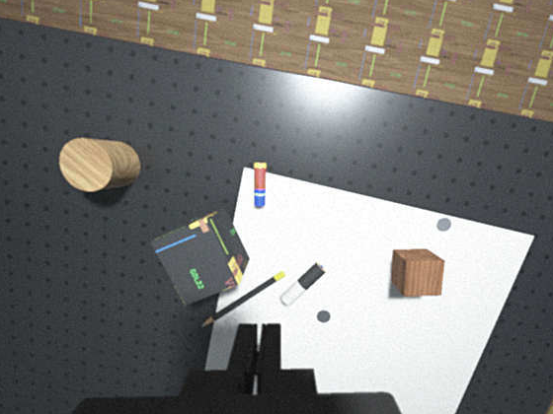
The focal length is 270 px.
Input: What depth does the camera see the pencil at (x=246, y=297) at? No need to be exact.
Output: roughly 348 millimetres
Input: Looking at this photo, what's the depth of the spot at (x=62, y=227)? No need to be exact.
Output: roughly 356 millimetres
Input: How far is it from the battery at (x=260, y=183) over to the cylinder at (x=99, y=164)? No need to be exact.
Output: roughly 164 millimetres
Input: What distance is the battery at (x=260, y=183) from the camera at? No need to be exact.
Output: roughly 316 millimetres
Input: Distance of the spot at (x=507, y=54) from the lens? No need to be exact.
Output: roughly 906 millimetres
